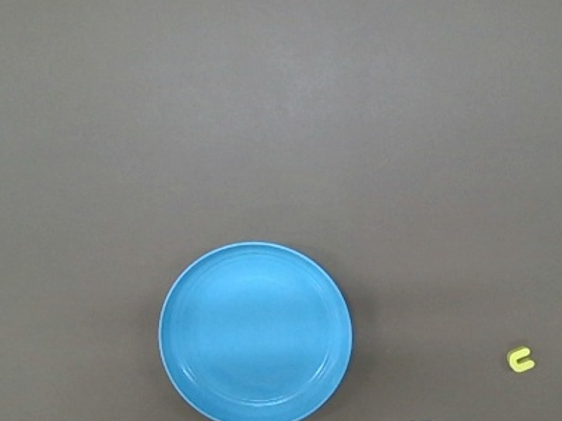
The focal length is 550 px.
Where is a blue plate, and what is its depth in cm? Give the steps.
Location: (255, 320)
Edges: (159, 335), (351, 335)
Apparent size = 351 − 159 = 192 px
Actual size ≈ 19.8 cm
Distance = focal length × actual size ÷ apparent size = 550 × 19.8 ÷ 192 = 56.7 cm
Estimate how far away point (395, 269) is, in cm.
56.9
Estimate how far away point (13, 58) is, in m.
0.56
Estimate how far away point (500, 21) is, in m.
0.54
